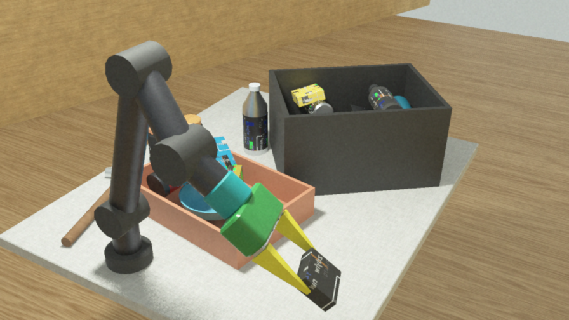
Input: Estimate the extra distance from the camera to the bottle near (255, 122) compared with pixel (185, 239).
Output: 0.27 m.
Input: In this image, which is closer: pixel (365, 129) or pixel (190, 303)?
Output: Pixel (190, 303).
Input: Say which is nearer to the lens: pixel (258, 308) or the box near (308, 94).
Output: Pixel (258, 308).
Input: Can you tell if pixel (305, 249) is more than 2 m away from the camera?
Output: No.
Input: What distance separates pixel (229, 202) from the camera?
Output: 0.91 m.
Input: Compute the depth of pixel (194, 204) in camera coordinates.
Output: 1.38 m.
